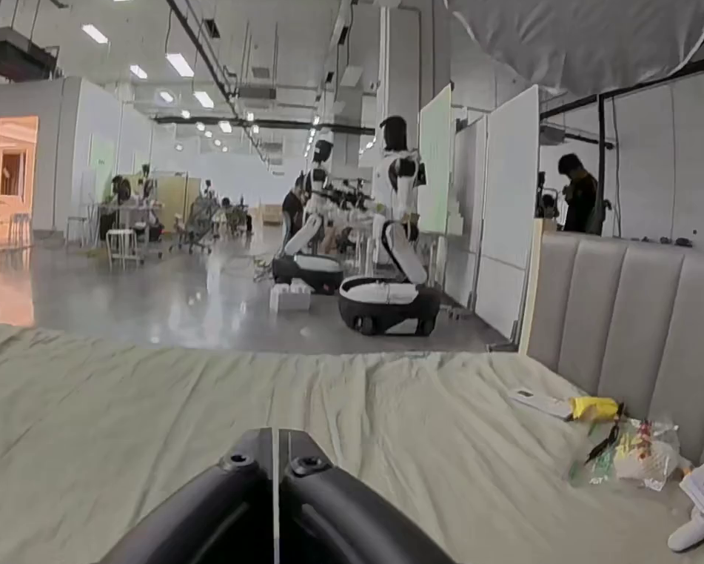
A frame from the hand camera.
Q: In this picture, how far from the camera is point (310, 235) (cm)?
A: 413.0
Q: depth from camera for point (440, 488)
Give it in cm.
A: 53.4
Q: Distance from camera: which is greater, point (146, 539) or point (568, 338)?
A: point (568, 338)
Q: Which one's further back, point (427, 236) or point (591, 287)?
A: point (427, 236)
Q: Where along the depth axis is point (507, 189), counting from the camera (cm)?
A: 296.8
